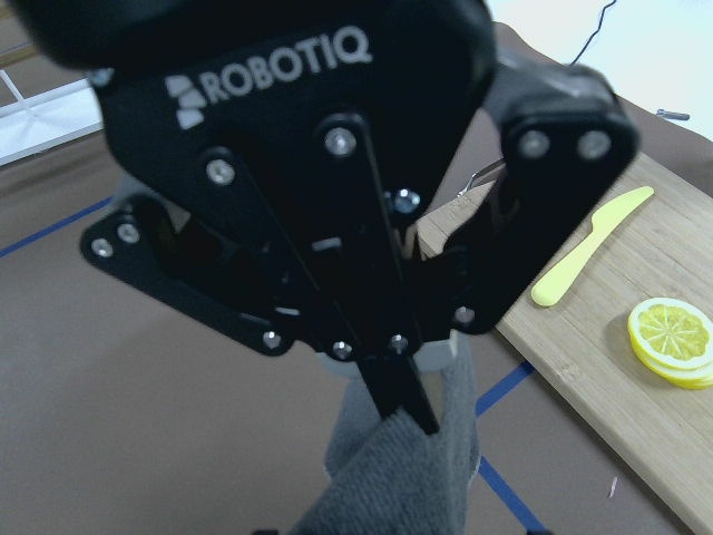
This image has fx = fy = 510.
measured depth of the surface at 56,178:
58.0 cm
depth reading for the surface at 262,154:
10.4 cm
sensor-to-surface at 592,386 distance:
37.3 cm
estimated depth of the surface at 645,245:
44.1 cm
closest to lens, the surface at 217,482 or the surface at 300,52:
The surface at 300,52
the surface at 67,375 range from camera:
43.0 cm
